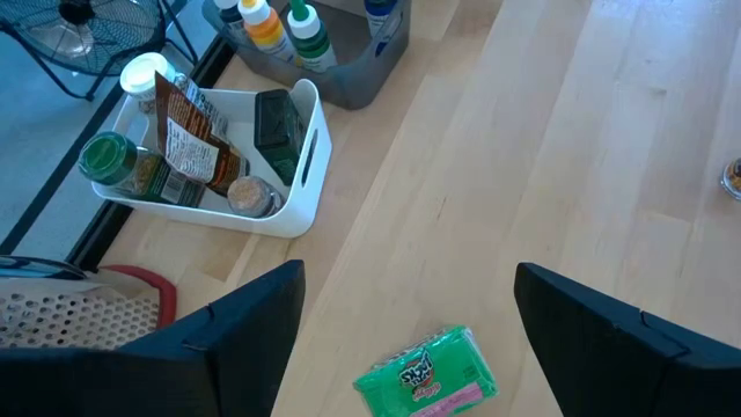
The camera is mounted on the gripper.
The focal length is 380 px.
[INFO] required TCP move to reach the green packet: Right 3 cm; down 16 cm; forward 12 cm
[INFO] the white cap at (305, 28) left or right of hand: Left
[INFO] TCP to the white cap at (305, 28) along tool axis: 30 cm
